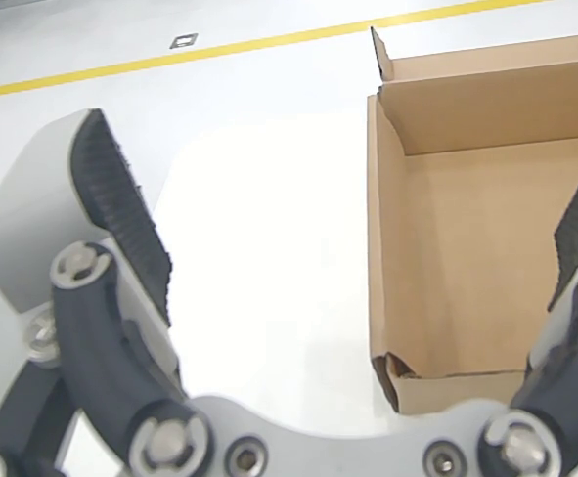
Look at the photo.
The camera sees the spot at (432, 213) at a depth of 1.1 ft.
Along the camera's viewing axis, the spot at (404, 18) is 6.3 ft out.
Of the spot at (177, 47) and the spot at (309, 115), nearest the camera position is the spot at (309, 115).
